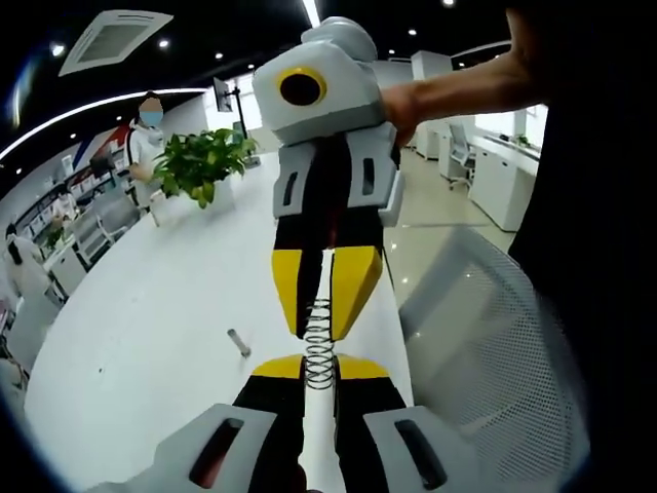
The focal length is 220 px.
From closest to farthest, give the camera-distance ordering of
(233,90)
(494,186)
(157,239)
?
(157,239)
(233,90)
(494,186)

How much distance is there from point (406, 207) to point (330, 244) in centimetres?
237.4

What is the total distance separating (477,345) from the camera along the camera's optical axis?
0.200 m

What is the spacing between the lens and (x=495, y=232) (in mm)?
1699

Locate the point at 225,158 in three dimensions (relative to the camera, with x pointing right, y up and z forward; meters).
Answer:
(-0.313, 0.314, 0.596)

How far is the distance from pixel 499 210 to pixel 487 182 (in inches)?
14.99

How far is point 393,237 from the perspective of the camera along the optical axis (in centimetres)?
185.1

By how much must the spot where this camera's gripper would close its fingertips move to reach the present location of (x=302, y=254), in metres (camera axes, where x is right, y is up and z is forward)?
(-0.014, 0.060, 0.000)

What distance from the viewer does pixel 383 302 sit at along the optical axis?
0.343 meters

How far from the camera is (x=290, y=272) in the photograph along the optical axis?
115mm

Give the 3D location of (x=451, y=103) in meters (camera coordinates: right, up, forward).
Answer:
(0.137, 0.163, 0.157)

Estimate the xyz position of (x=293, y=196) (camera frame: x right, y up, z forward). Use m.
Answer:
(-0.018, 0.037, 0.129)

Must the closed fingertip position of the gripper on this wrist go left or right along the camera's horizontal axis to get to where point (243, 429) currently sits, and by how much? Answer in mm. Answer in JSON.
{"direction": "left", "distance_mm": 26}

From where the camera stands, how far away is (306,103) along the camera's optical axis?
0.330 ft

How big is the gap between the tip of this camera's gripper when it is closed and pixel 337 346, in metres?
0.187

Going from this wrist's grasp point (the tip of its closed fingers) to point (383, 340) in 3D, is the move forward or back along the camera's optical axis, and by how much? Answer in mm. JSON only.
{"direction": "forward", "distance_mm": 171}

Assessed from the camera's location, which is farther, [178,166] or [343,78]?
[178,166]

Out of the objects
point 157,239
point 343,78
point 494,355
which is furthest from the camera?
point 157,239

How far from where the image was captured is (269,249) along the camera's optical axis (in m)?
0.501

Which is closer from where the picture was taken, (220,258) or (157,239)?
(220,258)

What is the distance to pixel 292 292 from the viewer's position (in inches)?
4.40

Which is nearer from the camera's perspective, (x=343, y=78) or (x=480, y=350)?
(x=343, y=78)

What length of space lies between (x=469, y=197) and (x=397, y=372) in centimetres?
294.0

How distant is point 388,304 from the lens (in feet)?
1.108

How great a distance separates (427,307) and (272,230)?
42.8 centimetres

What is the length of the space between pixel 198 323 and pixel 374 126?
15.64 inches

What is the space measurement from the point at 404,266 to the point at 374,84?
5.174ft
